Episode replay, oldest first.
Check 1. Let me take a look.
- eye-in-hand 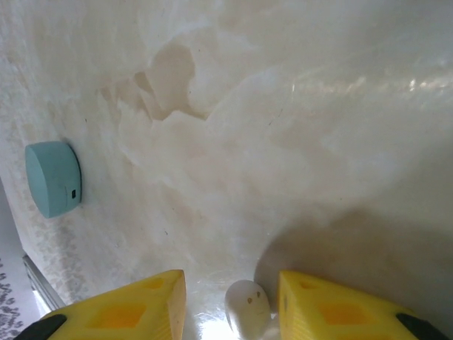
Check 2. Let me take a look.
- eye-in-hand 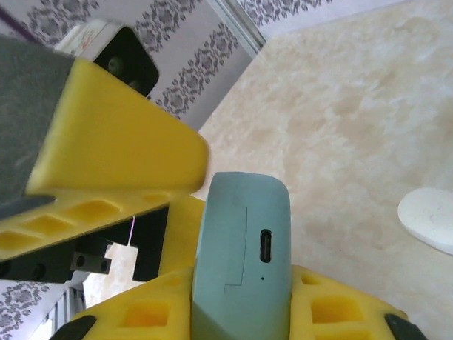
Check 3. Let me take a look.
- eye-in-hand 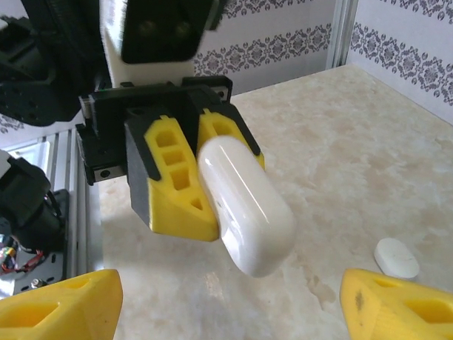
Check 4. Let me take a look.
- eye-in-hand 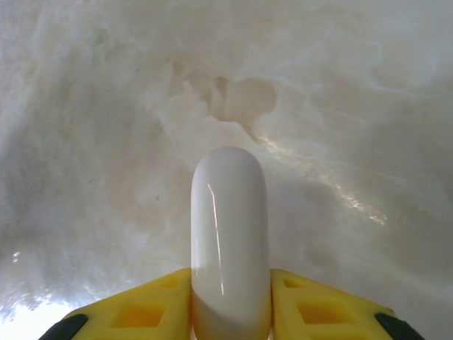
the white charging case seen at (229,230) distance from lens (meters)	0.078
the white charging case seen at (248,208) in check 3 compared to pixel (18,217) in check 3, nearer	white charging case seen at (248,208) in check 3
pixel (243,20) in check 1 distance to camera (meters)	0.081
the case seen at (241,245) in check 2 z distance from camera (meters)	0.077
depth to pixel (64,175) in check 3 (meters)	0.596
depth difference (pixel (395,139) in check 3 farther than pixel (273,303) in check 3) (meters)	0.197
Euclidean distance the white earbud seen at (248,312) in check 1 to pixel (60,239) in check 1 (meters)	0.282
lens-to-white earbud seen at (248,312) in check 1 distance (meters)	0.097
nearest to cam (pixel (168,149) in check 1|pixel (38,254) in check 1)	pixel (168,149) in check 1
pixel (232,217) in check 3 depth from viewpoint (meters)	0.115
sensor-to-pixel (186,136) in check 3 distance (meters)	0.180
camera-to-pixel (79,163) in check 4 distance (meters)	0.215
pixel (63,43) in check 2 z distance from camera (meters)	0.146
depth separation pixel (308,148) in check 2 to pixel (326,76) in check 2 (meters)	0.069
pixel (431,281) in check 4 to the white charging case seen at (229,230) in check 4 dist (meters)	0.069
